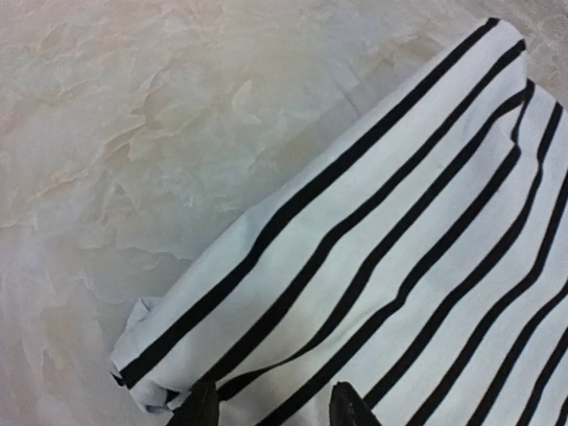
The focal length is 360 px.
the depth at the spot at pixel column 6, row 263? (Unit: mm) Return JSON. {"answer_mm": 132}
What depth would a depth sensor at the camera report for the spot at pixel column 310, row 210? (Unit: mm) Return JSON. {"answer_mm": 118}
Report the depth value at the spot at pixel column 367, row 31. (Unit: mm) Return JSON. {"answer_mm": 190}
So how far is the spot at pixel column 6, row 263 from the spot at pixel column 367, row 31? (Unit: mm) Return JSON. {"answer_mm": 232}
